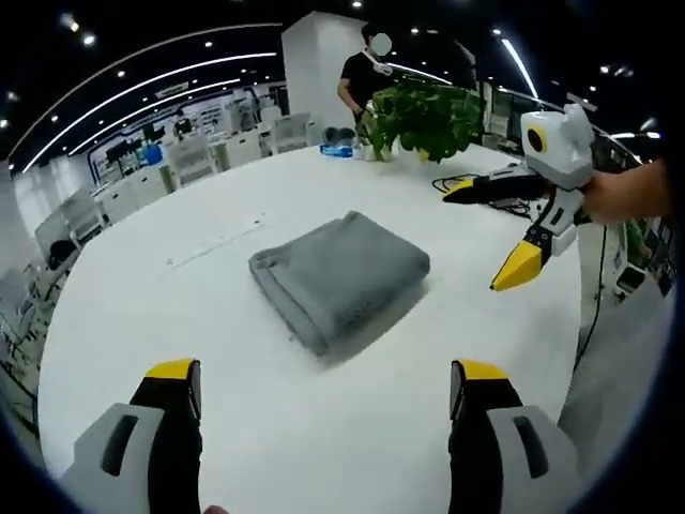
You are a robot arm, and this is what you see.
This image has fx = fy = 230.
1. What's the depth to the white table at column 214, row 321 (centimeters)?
25.6 centimetres.
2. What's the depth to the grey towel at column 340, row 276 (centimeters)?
25.6 centimetres.
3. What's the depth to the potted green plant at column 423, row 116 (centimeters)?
51.4 centimetres.
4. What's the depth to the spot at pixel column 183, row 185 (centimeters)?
197.9 centimetres.
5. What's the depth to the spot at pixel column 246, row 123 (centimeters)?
270.7 centimetres.
